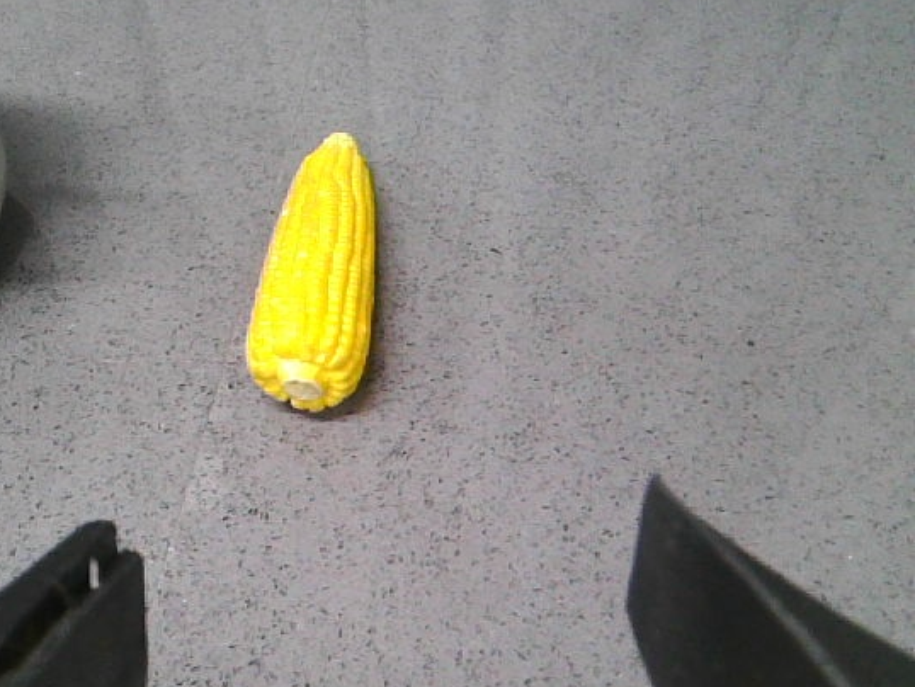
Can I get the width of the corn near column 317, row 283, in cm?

5.2

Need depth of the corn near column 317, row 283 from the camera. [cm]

35.4

